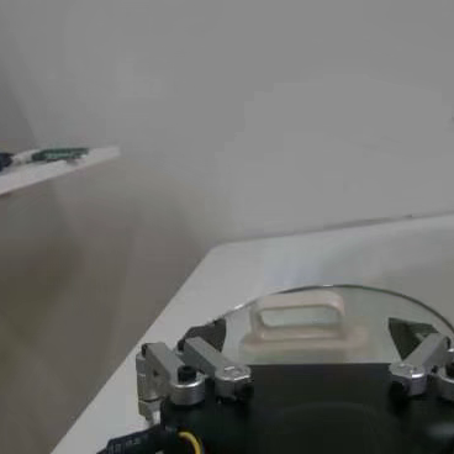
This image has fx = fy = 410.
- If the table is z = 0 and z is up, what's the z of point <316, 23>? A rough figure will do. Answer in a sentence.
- It's 33 centimeters up.
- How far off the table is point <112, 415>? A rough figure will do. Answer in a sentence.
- Its height is 0 centimeters.
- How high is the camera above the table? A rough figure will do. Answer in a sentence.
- The camera is at 23 centimeters.
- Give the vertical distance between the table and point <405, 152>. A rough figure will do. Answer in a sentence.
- It's 11 centimeters up.
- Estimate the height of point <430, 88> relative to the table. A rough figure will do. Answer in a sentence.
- It's 21 centimeters up.
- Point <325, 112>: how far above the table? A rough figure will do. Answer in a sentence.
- Its height is 19 centimeters.
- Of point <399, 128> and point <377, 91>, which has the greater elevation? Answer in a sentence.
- It's point <377, 91>.
